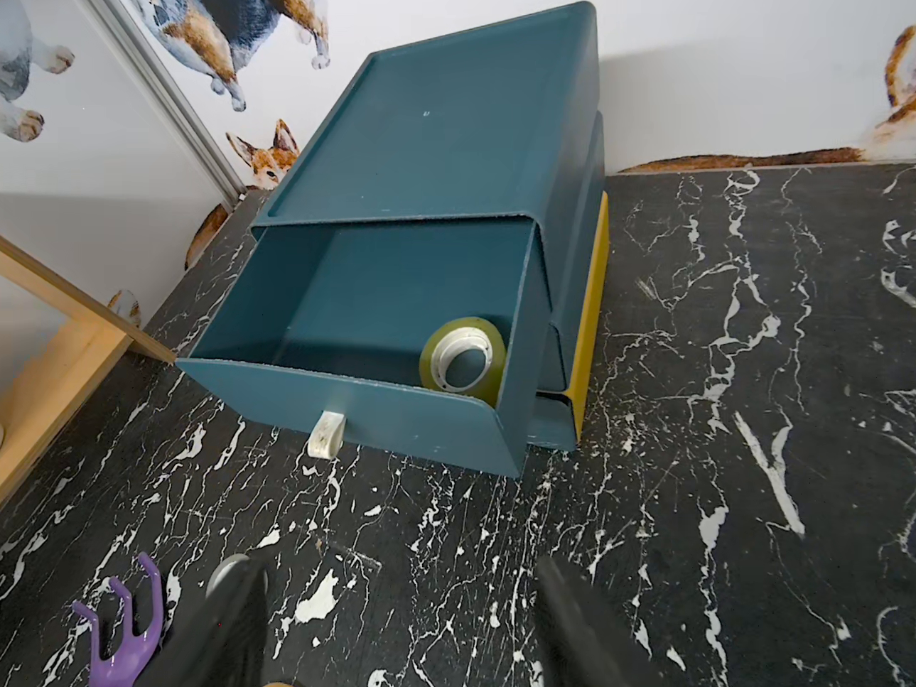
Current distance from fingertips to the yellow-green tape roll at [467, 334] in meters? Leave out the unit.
0.175
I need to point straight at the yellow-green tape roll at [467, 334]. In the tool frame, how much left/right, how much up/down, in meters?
right by 0.034, then down by 0.041
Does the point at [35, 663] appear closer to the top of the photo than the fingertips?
no
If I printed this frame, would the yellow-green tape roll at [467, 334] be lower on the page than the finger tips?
no
